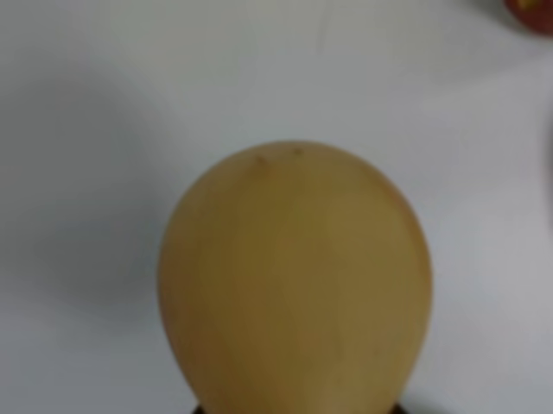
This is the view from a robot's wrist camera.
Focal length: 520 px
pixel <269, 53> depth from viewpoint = 8.3 inches
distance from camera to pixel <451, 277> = 8.9 inches
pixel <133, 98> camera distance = 8.2 inches
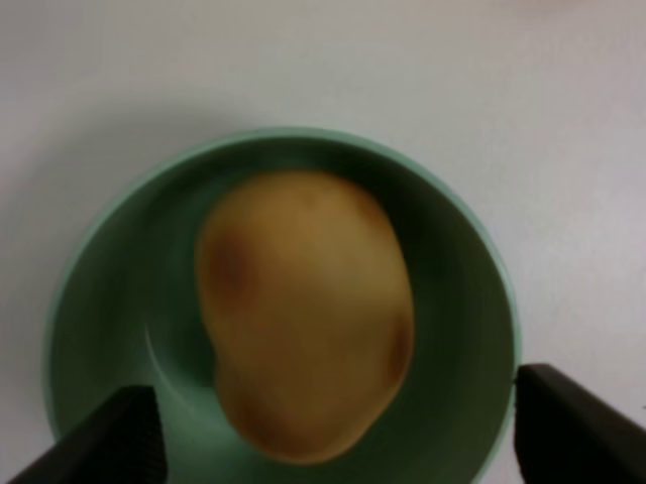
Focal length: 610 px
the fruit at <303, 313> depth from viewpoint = 5.9 inches
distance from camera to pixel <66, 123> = 7.5 inches
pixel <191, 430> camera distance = 7.7 inches
